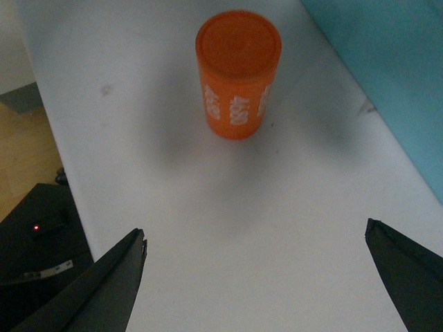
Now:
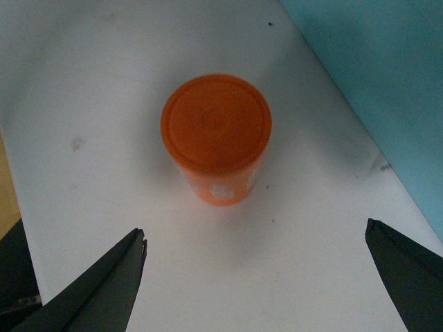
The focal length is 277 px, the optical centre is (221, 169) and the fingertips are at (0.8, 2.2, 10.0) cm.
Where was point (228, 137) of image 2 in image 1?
[248, 54]
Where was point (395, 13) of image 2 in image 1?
out of view
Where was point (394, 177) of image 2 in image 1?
[378, 118]
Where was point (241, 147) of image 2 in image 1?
[258, 61]
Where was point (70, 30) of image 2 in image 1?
out of view
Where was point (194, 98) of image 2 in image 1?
[221, 27]
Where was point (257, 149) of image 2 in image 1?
[271, 64]
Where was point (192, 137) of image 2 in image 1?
[221, 55]
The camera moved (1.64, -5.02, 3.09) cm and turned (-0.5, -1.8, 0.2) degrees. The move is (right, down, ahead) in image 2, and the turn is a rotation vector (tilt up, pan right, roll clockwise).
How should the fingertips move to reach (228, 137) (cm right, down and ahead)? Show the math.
Same point in image 1: (248, 54)
Lens distortion: small
Without the rotation = (248, 54) rotated by (0.5, 1.8, -0.2) degrees = (257, 51)
Disparity in y = 51 - 137 = -86 px
Pixels from centre = 51 - 169 = -118 px
Depth = (focal length × move down - pixels from centre × move ahead) / disparity = (277 × (-5.02) - (-118) × 3.09) / (-86) = (-1390.54 - (-364.62)) / (-86) = -1025.92 / (-86) = 11.9 cm
Right of the camera = (x - centre x) × depth / focal length = (228 - 221) × 11.9 / 277 = 0.3 cm
Down from the camera = (y - centre y) × depth / focal length = (137 - 169) × 11.9 / 277 = -1.4 cm
Offset = (right, down, depth) - fingertips = (0.3, -1.4, 11.9) - (0.8, 2.2, 10.0) = (-0.5, -3.6, 1.9) cm
Between the fingers? no
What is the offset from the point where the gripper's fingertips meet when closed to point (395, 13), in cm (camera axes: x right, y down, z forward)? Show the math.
Same point in image 1: out of view, so can't triangulate
Depth ≈ 12.0 cm
Right of the camera ≈ 7.6 cm
Down from the camera ≈ -6.9 cm
Offset = (right, down, depth) - fingertips = (7.6, -6.9, 12.0) - (0.8, 2.2, 10.0) = (6.8, -9.1, 2.0) cm
Between the fingers? no
